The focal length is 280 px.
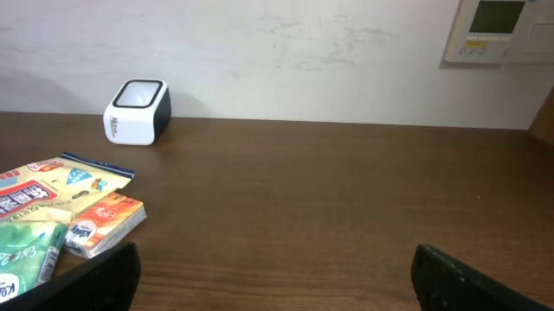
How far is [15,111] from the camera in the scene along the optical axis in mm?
626

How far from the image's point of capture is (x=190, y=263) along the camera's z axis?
29.1 cm

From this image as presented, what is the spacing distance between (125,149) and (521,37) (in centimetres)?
77.1

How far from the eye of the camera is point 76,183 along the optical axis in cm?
36.5

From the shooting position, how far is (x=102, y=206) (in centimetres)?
32.0

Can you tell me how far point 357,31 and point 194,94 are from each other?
35.8 cm

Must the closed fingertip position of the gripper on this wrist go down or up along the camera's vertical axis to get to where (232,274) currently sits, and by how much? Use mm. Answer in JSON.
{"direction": "down", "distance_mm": 86}

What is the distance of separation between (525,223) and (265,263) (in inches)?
13.53

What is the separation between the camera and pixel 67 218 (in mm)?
318

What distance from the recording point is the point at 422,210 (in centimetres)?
37.6

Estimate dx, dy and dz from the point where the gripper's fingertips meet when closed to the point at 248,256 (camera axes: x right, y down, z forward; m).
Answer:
(-0.027, 0.074, 0.206)

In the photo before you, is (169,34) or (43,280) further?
(169,34)

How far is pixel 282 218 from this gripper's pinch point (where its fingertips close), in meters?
0.264

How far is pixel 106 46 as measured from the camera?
0.560 m

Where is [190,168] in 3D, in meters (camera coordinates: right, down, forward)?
(-0.135, 0.022, 0.448)

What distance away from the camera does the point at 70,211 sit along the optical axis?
1.063 feet

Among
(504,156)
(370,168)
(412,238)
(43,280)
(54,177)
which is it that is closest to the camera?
(43,280)

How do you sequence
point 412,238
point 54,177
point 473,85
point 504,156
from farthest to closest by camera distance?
point 473,85 → point 504,156 → point 54,177 → point 412,238

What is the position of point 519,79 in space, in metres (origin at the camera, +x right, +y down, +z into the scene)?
(0.511, -0.157, 0.579)

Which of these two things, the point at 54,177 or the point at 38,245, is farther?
the point at 54,177

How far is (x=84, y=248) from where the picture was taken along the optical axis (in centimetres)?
27.4

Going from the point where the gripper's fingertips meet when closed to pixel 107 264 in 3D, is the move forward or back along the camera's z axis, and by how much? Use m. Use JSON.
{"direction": "back", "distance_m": 0.017}

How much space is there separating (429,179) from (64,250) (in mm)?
498

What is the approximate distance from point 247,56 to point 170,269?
42.5 cm

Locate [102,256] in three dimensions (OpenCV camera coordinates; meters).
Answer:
(-0.049, 0.029, 0.079)

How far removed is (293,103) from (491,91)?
0.422 m

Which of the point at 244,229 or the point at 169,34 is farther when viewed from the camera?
the point at 169,34
